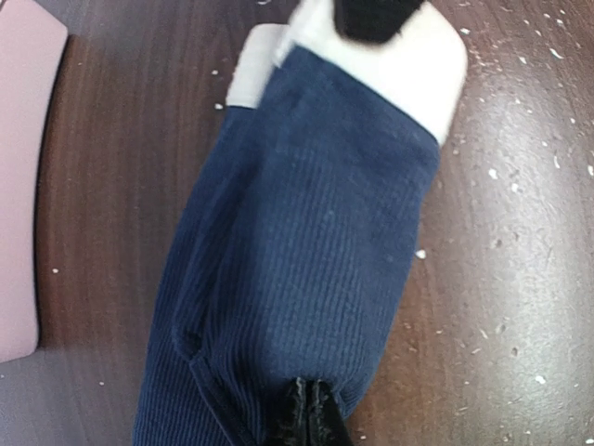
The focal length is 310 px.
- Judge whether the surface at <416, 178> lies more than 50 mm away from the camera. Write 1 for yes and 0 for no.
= 1
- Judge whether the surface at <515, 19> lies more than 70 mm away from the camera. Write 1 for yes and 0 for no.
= 1
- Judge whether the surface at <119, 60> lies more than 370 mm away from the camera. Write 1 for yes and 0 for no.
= 0
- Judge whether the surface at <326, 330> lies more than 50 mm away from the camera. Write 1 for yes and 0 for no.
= 1
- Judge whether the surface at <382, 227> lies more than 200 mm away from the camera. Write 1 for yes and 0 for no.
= 0
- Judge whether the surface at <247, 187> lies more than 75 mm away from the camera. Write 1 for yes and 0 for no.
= 1
